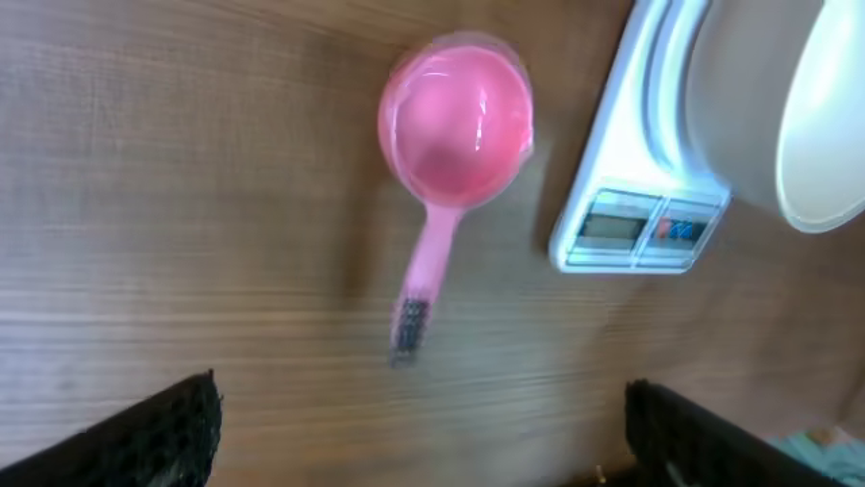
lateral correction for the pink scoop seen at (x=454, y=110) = right
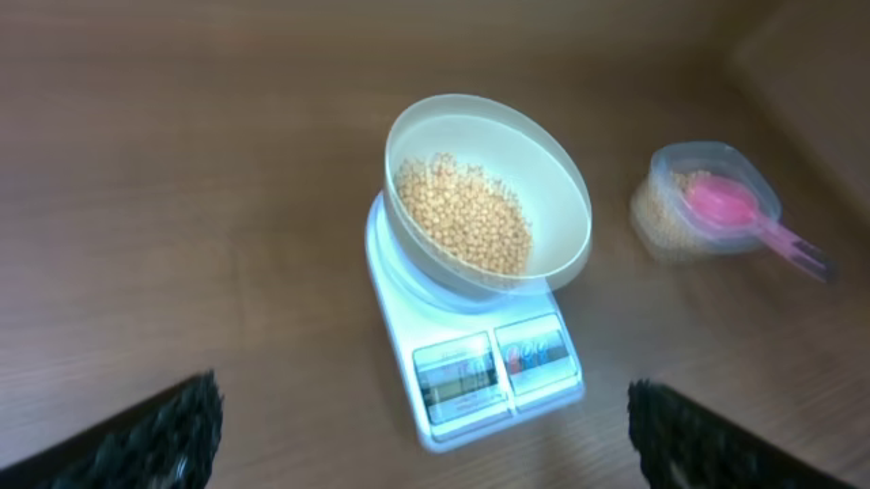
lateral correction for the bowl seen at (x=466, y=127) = right
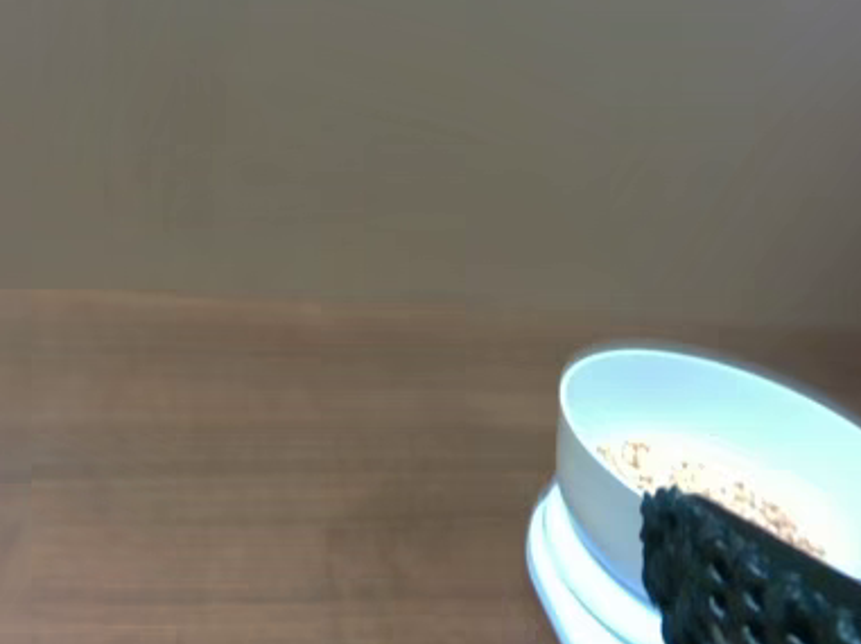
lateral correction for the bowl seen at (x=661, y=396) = right
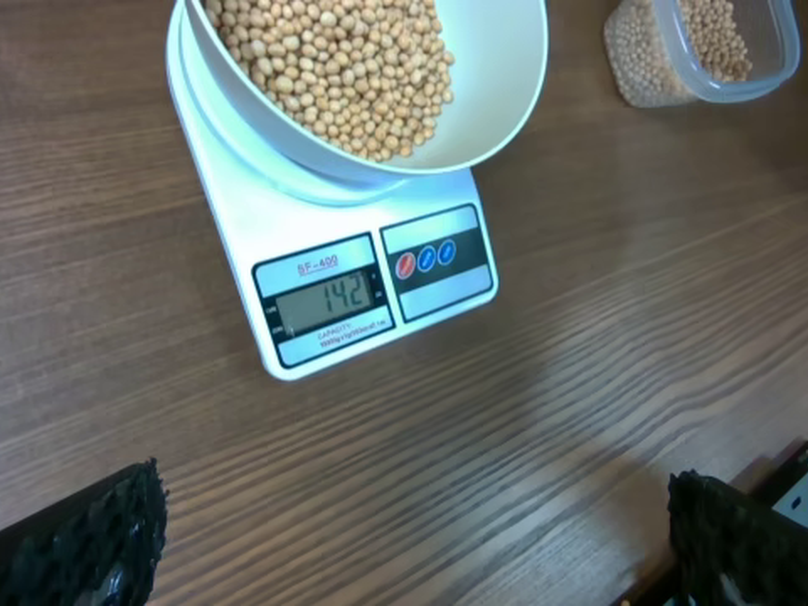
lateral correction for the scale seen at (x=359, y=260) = left
